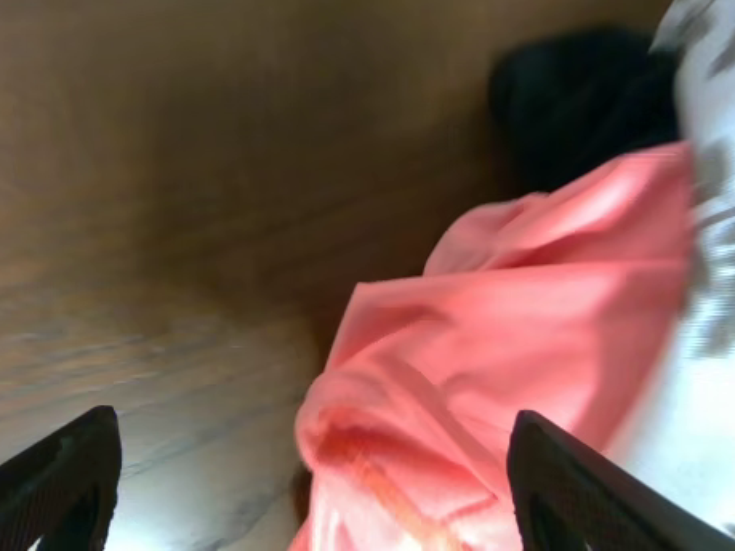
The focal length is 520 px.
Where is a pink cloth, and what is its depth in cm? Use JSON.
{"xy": [527, 327], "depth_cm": 11.9}
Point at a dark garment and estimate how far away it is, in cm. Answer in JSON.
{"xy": [583, 85], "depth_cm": 15.5}
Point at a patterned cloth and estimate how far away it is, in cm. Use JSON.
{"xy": [726, 436], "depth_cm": 9.8}
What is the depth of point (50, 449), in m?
0.075
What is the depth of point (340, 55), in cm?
16.3
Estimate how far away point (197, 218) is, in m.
0.153
